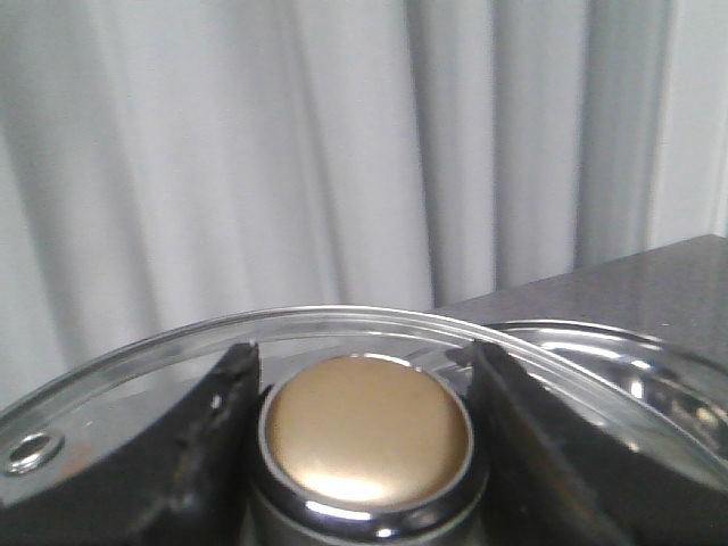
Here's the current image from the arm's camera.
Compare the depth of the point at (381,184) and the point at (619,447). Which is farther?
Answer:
It would be the point at (381,184).
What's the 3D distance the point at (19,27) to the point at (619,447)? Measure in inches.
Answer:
My estimate is 21.7 inches.
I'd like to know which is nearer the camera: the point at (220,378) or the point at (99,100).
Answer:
The point at (220,378) sits closer.
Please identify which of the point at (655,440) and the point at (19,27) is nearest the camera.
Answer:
the point at (655,440)
